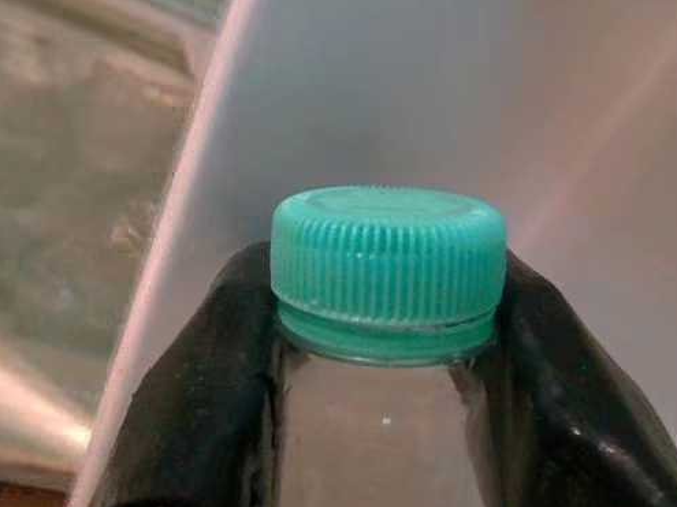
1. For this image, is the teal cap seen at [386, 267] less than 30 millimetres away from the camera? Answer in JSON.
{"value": false}
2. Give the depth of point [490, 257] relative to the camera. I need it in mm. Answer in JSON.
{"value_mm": 69}
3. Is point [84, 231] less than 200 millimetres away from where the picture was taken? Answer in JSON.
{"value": false}
